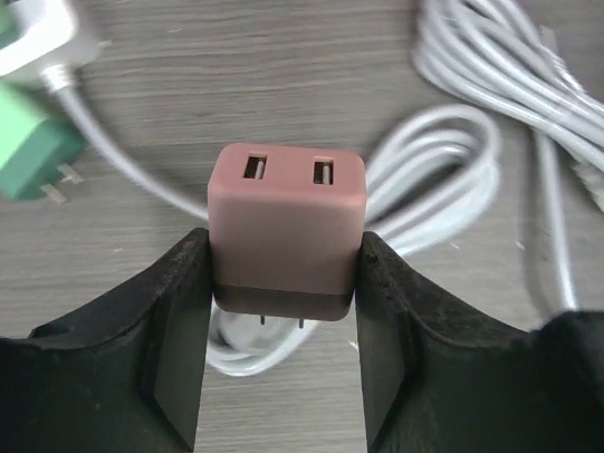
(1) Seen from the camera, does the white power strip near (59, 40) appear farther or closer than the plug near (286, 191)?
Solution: Farther
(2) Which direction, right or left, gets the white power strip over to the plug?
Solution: Right
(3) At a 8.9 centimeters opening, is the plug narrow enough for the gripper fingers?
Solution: Yes
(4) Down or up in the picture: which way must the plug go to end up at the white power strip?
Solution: Up
